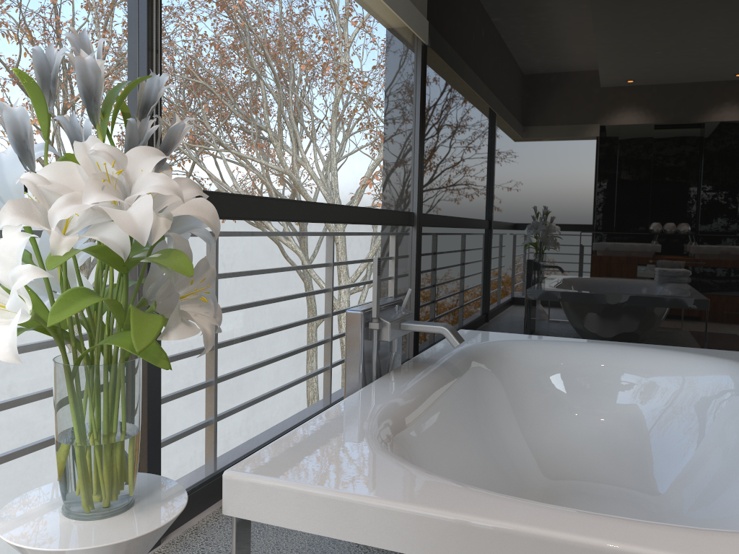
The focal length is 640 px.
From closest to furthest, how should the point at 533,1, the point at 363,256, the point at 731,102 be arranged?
the point at 731,102, the point at 533,1, the point at 363,256

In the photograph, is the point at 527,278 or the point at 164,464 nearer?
the point at 164,464

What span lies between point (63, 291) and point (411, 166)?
22.1 feet

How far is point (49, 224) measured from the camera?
3.14ft

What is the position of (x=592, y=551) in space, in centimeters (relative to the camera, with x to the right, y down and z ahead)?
(34, 43, 97)

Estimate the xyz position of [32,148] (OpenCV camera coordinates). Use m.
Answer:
(-0.51, -0.19, 0.97)

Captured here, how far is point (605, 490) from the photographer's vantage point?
235 cm

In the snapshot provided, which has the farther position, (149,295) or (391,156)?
(391,156)

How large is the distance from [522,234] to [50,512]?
3389 mm

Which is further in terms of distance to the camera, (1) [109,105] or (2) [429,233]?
(2) [429,233]

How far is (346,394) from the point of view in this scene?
2.01 meters

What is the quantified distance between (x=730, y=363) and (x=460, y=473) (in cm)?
121

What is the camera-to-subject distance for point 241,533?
4.16ft

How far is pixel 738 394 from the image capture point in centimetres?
224

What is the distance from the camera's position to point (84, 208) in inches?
35.8

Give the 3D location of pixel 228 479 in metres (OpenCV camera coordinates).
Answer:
(-0.27, 0.39, 1.21)

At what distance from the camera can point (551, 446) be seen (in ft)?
8.30

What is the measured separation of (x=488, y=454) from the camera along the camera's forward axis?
2204 mm

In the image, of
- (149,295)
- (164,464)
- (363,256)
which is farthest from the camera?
(363,256)

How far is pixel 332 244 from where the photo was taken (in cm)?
563

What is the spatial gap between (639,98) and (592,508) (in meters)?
2.55

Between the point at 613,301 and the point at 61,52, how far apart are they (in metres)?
3.49

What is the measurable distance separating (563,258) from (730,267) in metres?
0.91
